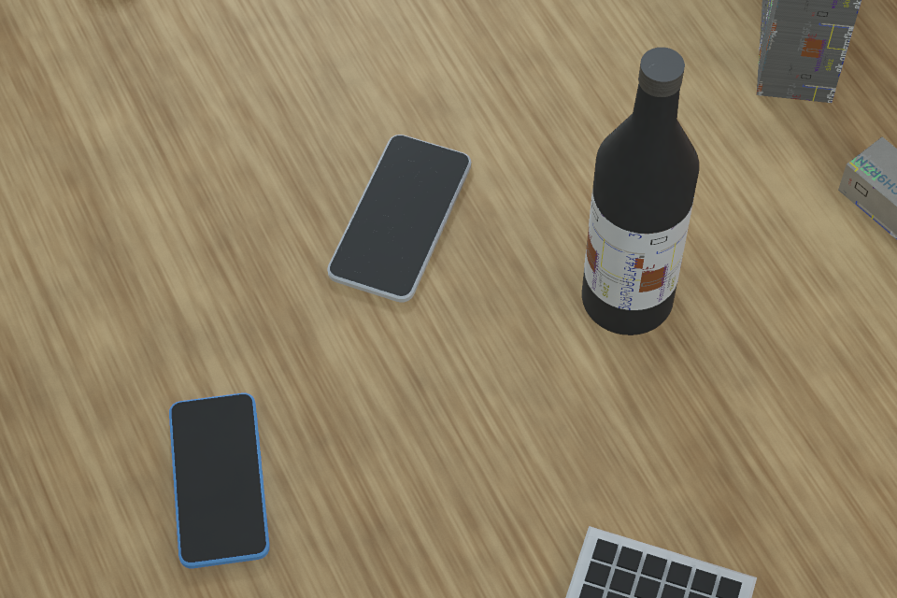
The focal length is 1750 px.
<question>How much distance separates the camera from the spot at x=682, y=122? Answer in a sentence.</question>
<answer>Measured from the camera, the spot at x=682, y=122 is 1.53 metres away.</answer>
<question>how far between the phone at x=218, y=481 and the bottle at x=641, y=206
Answer in a sentence.</question>
<answer>The segment joining the phone at x=218, y=481 and the bottle at x=641, y=206 has a length of 0.39 metres.</answer>
<question>Farther one, the spot at x=860, y=85 or the phone at x=218, y=481? Answer in a sentence.</question>
<answer>Between the phone at x=218, y=481 and the spot at x=860, y=85, the one that lies farther from the camera is the spot at x=860, y=85.</answer>
<question>From this vantage point, how far off is the bottle at x=641, y=206? Answer in a sentence.</question>
<answer>The photo places the bottle at x=641, y=206 at a depth of 1.26 metres.</answer>
<question>Tell me how far into the scene the spot at x=680, y=571 sits, measured from the camera. Answer in a sentence.</question>
<answer>The distance between the lens and the spot at x=680, y=571 is 1.30 metres.</answer>
<question>Judging from the image, how far is the spot at x=207, y=493 from the spot at x=680, y=571? Answer in a sentence.</question>
<answer>The distance separating the spot at x=207, y=493 and the spot at x=680, y=571 is roughly 0.36 metres.</answer>
<question>If I'm looking through this camera, how far away is the spot at x=798, y=72? Answer in a sentence.</question>
<answer>The range from the camera to the spot at x=798, y=72 is 1.51 metres.</answer>
<question>how far away is the spot at x=207, y=493 from the camera in this shot
Answer in a sentence.</question>
<answer>The spot at x=207, y=493 has a depth from the camera of 1.34 metres.</answer>
